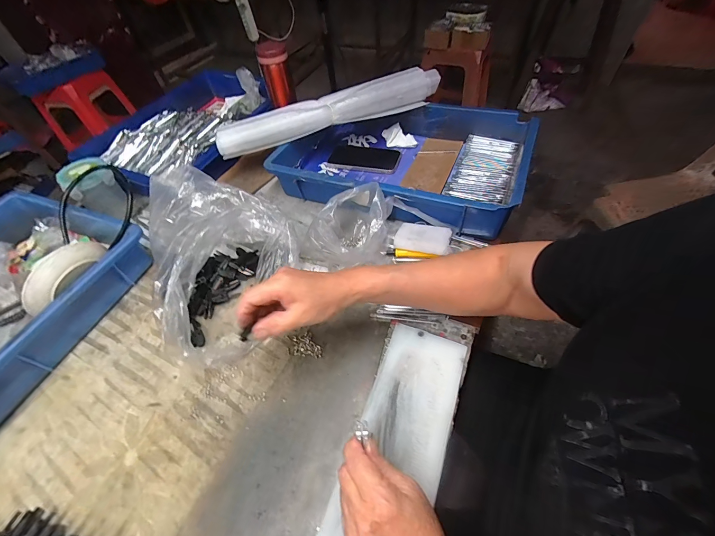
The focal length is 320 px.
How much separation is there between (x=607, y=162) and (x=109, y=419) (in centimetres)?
190.6

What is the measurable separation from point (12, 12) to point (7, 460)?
2064mm

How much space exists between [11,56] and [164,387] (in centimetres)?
222.1

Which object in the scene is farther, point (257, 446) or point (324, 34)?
point (324, 34)

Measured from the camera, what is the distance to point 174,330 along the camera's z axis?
1.187ft

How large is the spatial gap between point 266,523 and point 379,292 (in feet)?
0.828

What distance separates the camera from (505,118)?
57.6 cm

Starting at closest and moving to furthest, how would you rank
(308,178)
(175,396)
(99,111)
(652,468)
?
1. (652,468)
2. (175,396)
3. (308,178)
4. (99,111)

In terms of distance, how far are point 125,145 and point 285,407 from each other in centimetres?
63.0

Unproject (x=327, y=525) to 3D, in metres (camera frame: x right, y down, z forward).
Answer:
(-0.028, 0.245, 0.301)

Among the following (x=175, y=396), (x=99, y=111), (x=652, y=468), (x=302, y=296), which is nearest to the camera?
(x=652, y=468)

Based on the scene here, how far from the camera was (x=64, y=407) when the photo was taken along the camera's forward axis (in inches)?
15.64

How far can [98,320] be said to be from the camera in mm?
473

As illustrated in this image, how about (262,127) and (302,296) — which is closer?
(302,296)

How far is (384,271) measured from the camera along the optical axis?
33.6 centimetres

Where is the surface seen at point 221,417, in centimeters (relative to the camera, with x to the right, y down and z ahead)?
(-16.1, 17.8, 37.5)

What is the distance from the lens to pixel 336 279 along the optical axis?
325 mm

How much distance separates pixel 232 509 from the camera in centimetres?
31.8

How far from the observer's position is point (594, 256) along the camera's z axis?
0.274 m

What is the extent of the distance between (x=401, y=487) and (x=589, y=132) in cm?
175.4

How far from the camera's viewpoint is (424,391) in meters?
0.361

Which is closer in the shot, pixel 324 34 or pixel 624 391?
pixel 624 391

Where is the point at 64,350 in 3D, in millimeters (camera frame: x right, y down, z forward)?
(-402, 114, 433)
